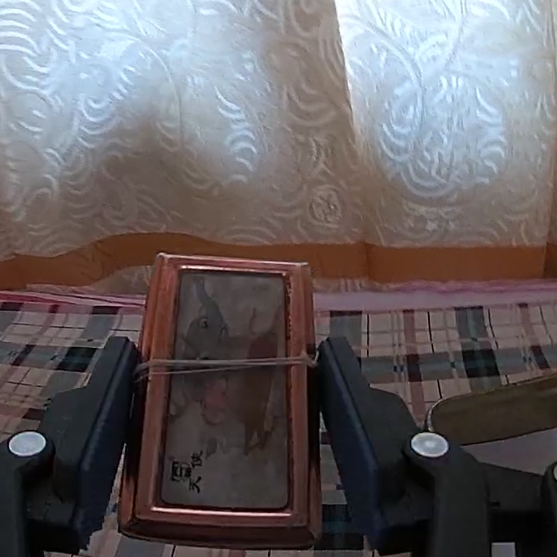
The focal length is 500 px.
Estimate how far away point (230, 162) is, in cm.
32.9
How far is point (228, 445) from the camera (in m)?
0.099
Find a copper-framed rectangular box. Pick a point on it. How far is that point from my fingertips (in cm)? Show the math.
Where the fingertips would meet: pixel (227, 358), depth ≈ 12.9 cm
Copper-framed rectangular box: pixel (188, 286), depth ≈ 12.4 cm
Ahead = object depth - fingertip depth = 12.4 - 12.9 = -0.5 cm
Right of the fingertips ≈ -1.0 cm
Down from the fingertips ≈ -2.0 cm
Straight-line distance = √(ahead² + right² + down²) = √((-0.5)² + (-1.0)² + (-2.0)²) = 2.3 cm
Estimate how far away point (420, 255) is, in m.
0.337
